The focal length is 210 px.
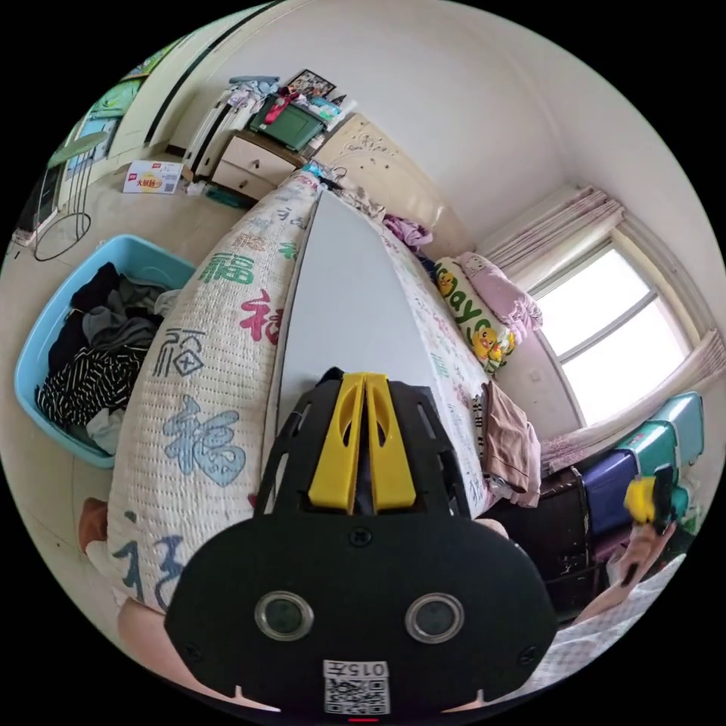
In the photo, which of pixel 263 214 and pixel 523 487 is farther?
pixel 523 487

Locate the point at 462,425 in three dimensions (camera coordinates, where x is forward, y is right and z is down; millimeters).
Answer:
(669, 333, 183)

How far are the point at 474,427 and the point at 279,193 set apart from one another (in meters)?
1.220

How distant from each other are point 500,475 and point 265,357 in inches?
31.99

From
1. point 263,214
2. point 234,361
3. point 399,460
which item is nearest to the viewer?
point 399,460

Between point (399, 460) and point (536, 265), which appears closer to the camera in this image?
point (399, 460)

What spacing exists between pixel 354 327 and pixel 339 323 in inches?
1.68

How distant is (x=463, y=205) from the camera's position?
177.6 cm

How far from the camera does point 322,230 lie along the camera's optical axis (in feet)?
2.036

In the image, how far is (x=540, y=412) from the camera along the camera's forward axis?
140.5 centimetres

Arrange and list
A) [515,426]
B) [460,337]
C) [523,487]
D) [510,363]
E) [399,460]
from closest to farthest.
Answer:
[399,460]
[523,487]
[515,426]
[460,337]
[510,363]

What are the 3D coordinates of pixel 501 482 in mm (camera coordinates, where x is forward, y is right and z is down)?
(623, 500, 405)

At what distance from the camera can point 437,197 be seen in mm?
1691

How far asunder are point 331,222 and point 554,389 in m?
2.018

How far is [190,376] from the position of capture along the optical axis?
192 mm

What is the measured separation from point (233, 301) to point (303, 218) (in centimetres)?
54.8

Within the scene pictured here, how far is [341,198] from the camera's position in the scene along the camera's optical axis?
46.59 inches

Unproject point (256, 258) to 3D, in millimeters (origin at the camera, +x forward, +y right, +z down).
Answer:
(369, -226, -235)

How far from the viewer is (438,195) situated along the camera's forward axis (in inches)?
65.95

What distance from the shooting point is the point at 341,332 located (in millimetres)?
417

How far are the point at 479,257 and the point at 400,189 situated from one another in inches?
38.92

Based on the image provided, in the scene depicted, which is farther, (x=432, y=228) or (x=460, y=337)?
(x=432, y=228)

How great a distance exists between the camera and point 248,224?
427 mm
